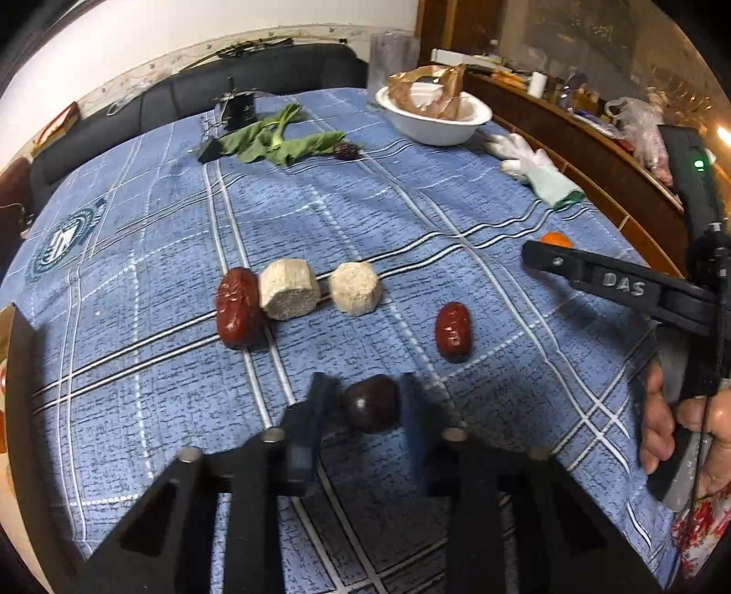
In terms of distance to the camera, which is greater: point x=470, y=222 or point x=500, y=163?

point x=500, y=163

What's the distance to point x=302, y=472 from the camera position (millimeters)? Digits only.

66

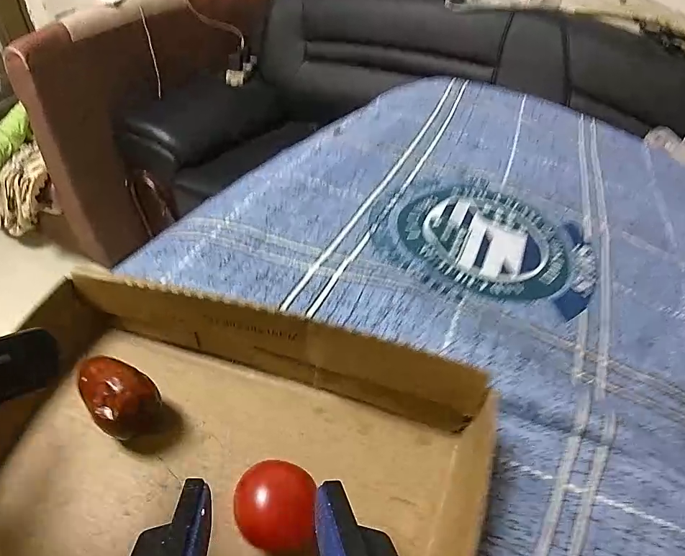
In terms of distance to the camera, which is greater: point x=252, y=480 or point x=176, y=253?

point x=176, y=253

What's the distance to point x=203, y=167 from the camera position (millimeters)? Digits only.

1171

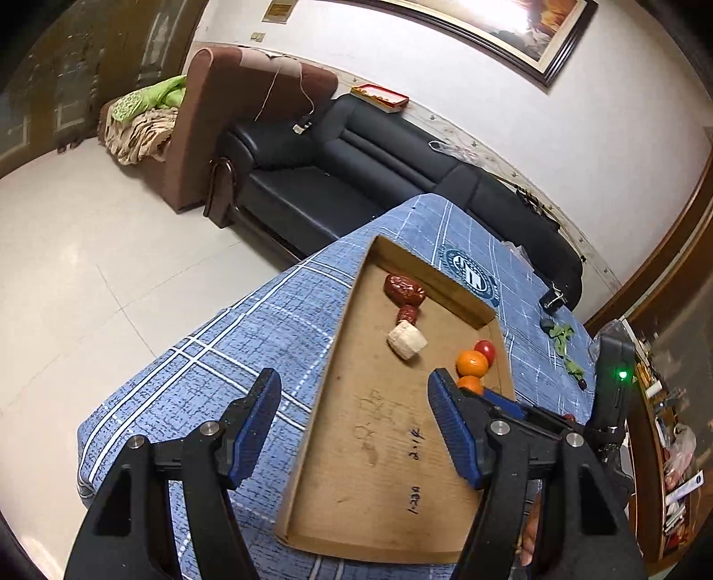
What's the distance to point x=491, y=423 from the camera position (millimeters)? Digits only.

74

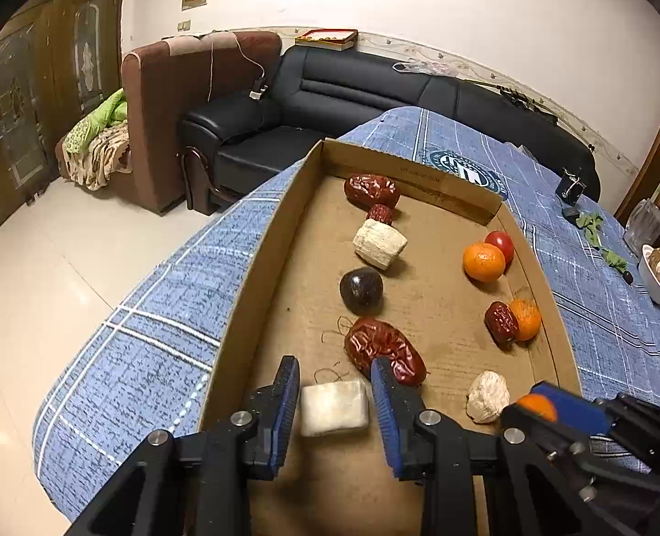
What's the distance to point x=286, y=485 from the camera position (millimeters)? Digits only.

98

